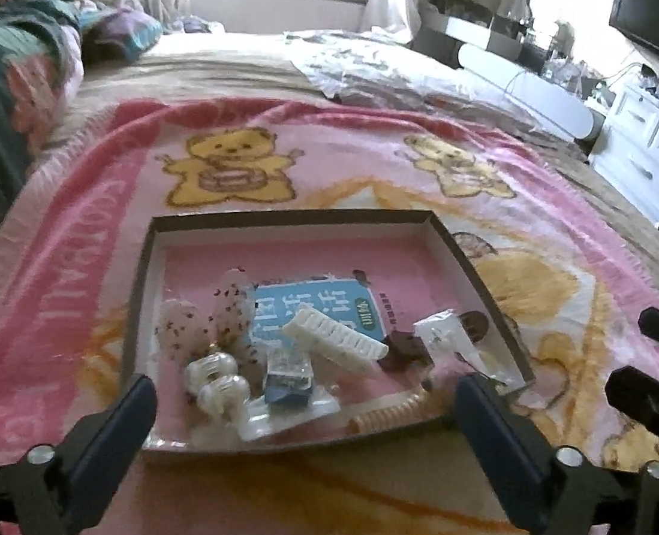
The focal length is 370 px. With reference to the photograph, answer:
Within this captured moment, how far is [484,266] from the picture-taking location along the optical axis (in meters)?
0.42

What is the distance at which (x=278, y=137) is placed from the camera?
0.57m

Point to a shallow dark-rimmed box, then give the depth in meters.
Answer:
(297, 218), 0.372 meters

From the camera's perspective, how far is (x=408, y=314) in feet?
1.10

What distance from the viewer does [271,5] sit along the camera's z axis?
7.124 feet

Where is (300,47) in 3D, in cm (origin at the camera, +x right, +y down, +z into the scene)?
(-9.6, -82.1, 120.2)

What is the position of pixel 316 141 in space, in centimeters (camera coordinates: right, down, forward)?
(-1.8, -20.4, 57.6)

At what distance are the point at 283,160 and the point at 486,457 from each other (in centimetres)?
48.9

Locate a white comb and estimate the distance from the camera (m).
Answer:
(334, 336), 0.259 m

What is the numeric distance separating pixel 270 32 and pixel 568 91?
204.6cm

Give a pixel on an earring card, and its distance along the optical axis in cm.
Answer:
(445, 336), 28.5 cm

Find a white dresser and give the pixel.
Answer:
[658,148]

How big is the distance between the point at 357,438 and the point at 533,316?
26.7 cm

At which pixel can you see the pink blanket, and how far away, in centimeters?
(63, 268), 30.6 centimeters

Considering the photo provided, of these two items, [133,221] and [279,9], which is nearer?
[133,221]

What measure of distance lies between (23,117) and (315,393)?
0.45 metres

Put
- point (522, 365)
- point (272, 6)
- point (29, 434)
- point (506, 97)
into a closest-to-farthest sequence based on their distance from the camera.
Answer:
point (29, 434) → point (522, 365) → point (506, 97) → point (272, 6)

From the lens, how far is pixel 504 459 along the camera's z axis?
7.4 cm

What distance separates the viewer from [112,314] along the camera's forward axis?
28.3 cm

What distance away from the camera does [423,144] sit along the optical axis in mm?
643

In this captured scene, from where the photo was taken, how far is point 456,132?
2.363ft

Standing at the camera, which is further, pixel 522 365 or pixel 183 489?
pixel 522 365
